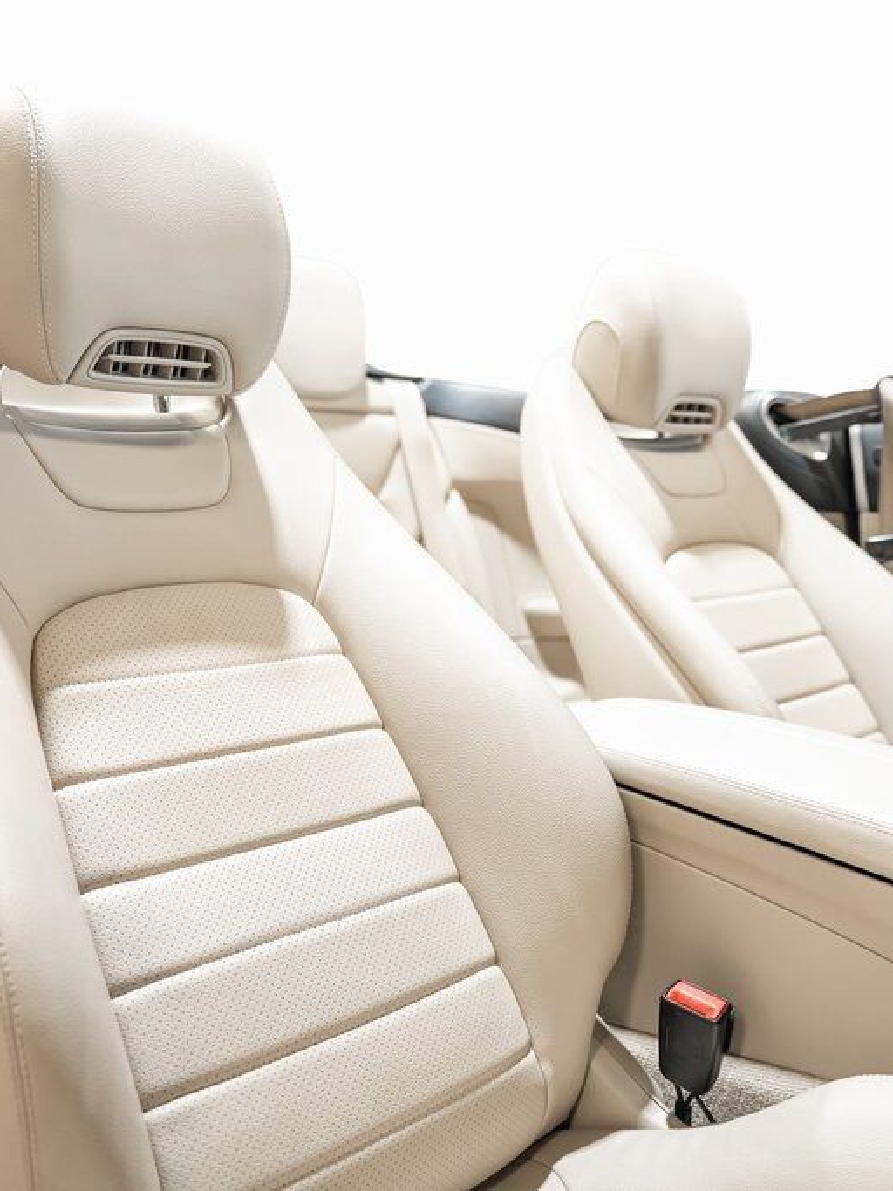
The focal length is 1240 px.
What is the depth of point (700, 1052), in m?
0.937
